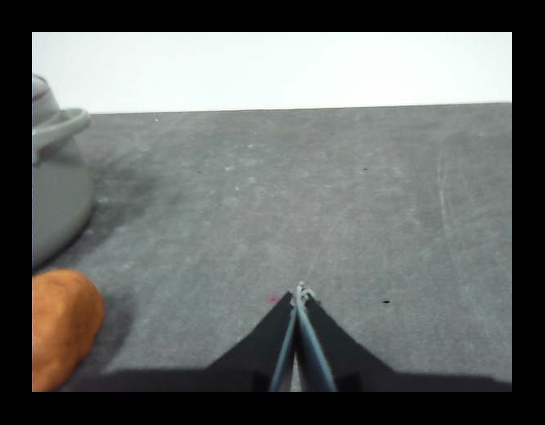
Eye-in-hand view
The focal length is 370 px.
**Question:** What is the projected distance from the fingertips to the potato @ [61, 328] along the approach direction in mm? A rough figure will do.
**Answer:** 74

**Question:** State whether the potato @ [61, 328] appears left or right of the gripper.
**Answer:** left

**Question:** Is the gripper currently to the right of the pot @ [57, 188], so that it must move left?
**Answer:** yes

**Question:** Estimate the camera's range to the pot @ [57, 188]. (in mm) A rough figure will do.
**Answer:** 328

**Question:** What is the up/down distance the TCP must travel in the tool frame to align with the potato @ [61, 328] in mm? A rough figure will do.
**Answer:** down: 66

